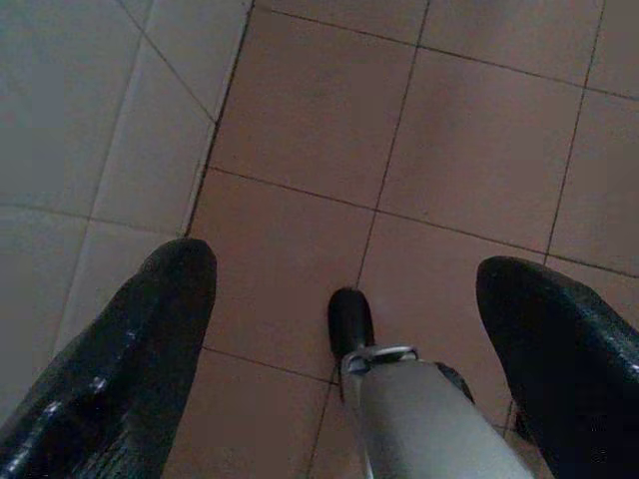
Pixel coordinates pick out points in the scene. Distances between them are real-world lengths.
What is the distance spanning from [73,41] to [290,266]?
1.466 ft

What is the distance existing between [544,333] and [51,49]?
1.222 ft

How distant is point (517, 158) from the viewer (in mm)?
701

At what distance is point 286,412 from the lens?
67.9 cm

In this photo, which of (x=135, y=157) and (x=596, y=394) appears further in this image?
(x=135, y=157)

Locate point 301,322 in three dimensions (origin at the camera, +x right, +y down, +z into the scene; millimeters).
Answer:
(-37, 142, 688)

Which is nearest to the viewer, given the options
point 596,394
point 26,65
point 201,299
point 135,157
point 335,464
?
point 596,394

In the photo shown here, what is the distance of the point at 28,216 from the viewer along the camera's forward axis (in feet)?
1.06

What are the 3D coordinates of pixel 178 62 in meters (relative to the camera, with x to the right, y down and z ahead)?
(-0.180, -0.219, 0.503)

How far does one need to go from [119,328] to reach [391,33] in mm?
776

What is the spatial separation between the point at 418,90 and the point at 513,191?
0.788 feet

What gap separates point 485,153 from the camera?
27.69 inches

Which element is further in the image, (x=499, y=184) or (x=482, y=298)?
(x=499, y=184)

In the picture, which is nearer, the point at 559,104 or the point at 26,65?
the point at 26,65

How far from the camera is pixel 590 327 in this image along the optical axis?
0.216 feet

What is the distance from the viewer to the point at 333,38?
72.1cm

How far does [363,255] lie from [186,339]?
2.036 feet

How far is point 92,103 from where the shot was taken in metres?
0.36

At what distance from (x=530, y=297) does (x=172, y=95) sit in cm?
53.1

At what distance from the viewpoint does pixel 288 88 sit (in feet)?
2.35

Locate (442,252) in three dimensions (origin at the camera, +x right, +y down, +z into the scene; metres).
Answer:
(0.204, 0.024, 0.693)

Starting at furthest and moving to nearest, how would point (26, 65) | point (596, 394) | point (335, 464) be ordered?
point (335, 464)
point (26, 65)
point (596, 394)

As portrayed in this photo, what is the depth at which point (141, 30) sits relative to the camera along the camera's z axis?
1.347 ft
